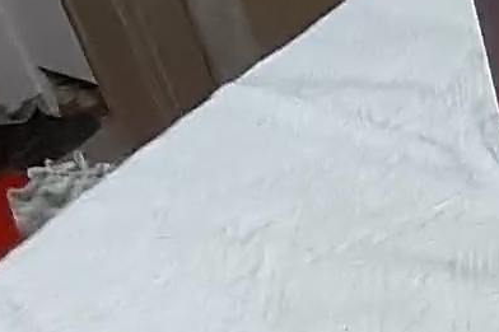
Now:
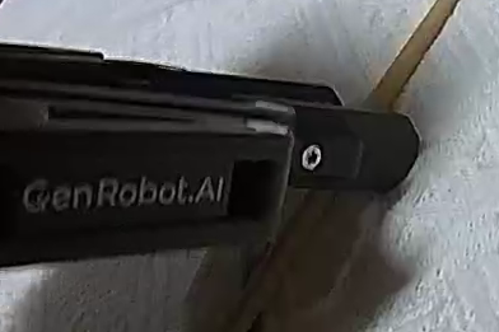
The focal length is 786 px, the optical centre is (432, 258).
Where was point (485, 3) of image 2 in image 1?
out of view
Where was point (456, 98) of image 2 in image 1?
out of view
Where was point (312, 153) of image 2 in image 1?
out of view
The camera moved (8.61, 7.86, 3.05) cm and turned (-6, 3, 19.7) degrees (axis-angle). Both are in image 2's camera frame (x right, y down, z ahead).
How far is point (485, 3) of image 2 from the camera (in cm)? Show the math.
In image 1: out of view, so can't triangulate
Estimated depth ≈ 21.9 cm
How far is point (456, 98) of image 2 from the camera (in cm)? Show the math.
In image 1: out of view, so can't triangulate
Estimated depth ≈ 19.8 cm
